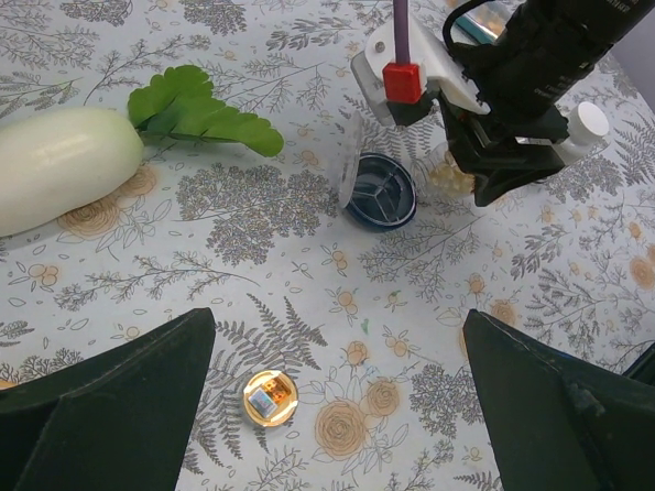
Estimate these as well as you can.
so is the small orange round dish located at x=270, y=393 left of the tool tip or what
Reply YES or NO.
YES
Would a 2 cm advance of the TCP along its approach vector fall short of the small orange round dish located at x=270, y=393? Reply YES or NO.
YES
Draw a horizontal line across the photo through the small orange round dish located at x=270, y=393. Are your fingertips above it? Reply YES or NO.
YES
